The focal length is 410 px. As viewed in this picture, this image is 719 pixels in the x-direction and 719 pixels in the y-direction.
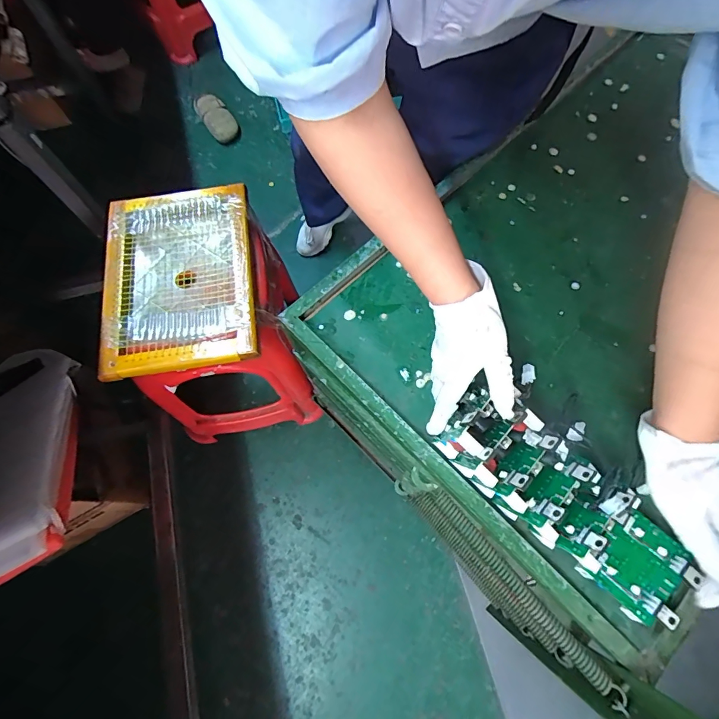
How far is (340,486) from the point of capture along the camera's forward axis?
101.2 centimetres

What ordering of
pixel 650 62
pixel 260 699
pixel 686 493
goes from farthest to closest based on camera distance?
1. pixel 260 699
2. pixel 650 62
3. pixel 686 493

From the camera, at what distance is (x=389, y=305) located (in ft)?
1.79

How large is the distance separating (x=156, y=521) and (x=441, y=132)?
0.89 meters

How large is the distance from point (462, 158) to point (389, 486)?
741mm

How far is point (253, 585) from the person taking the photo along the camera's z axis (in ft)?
3.16

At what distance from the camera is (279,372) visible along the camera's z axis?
0.85 meters

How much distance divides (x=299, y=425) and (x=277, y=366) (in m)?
0.29

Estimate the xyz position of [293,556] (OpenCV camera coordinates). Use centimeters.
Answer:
(-15.6, 46.4, 96.5)

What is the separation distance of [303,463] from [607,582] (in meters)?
0.75

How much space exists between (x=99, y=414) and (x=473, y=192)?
0.83m

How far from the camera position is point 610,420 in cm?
48.6

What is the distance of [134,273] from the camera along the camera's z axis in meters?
0.70

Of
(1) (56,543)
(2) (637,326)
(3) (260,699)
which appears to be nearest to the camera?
(2) (637,326)

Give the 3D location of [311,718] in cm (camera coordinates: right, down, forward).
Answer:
(-10.0, 75.4, 86.0)

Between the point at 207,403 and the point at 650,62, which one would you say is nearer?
the point at 650,62

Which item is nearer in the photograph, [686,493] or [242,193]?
[686,493]

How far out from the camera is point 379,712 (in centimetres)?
87.2

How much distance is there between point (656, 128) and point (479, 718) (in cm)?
116.5

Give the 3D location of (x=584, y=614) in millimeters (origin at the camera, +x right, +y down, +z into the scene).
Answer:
(225, 256, 410)

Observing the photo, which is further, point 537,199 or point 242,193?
point 242,193

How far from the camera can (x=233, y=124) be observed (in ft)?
4.75

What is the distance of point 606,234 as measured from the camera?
0.58 m
